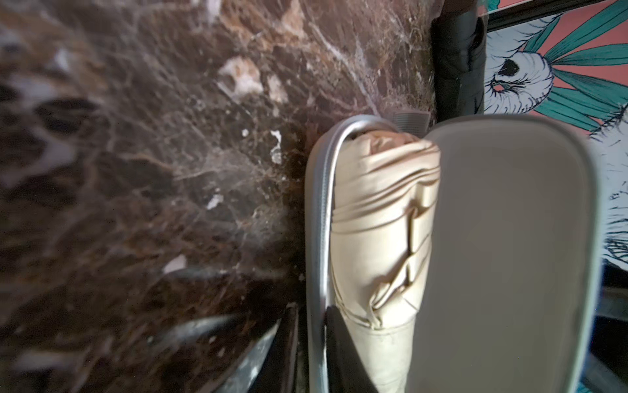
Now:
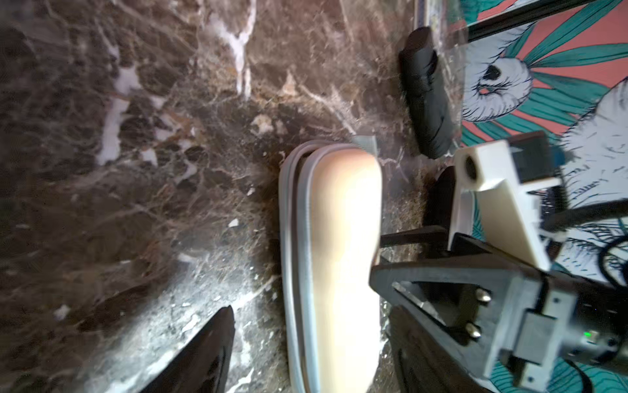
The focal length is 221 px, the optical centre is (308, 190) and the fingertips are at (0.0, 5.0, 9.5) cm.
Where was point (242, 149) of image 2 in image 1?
[198, 119]
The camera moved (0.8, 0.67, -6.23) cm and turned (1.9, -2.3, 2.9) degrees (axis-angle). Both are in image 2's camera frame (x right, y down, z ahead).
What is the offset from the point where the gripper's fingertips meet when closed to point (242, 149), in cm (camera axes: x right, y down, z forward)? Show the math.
Same point in image 1: (198, 119)
Lens distortion: small
Corrected for the turn = (198, 119) rotated by (-1.9, 2.3, -2.9) degrees = (207, 134)
Shift in x = 207 - 242 = -35 px
Pixels from centre = 207 - 308 = -101 px
Depth = (focal length * move right - pixels from centre * move ahead) / shift = (221 * 0.8 - (-101) * (-6.23)) / (-35) = (176.8 - 629.23) / (-35) = -452.43 / (-35) = 12.9 cm
Right of the camera = (x - centre x) * depth / focal length = (242 - 308) * 12.9 / 221 = -3.9 cm
Down from the camera = (y - centre y) * depth / focal length = (149 - 190) * 12.9 / 221 = -2.4 cm
From the fingertips = (right, down, depth) - fingertips = (-3.9, -2.4, 12.9) - (0.0, 5.0, 9.5) = (-3.9, -7.4, 3.4) cm
Would closing now pinch that exact spot? no
